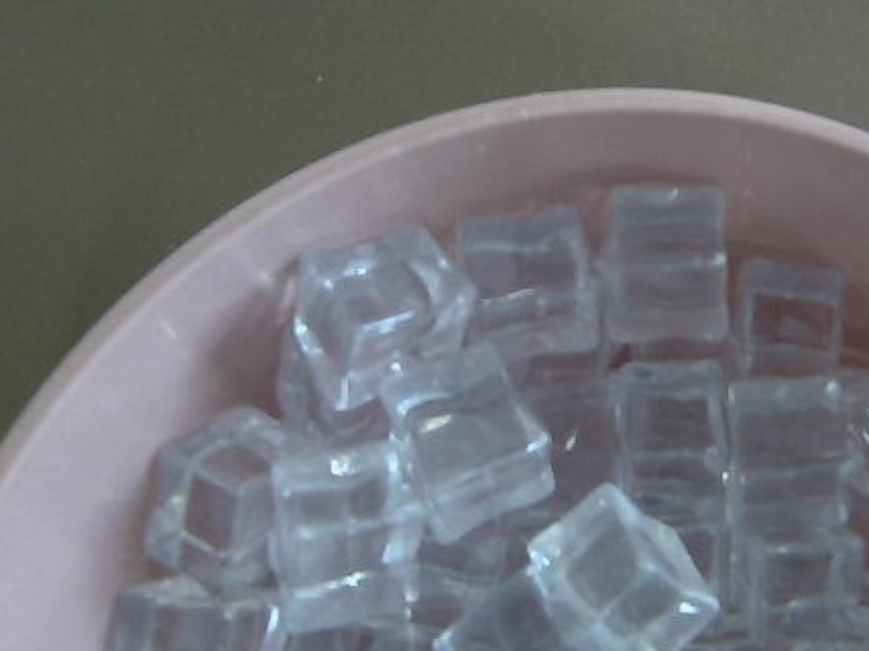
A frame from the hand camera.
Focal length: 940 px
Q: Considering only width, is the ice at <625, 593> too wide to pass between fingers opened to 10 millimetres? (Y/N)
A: Y.
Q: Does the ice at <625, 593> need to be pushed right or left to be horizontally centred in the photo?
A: Left.
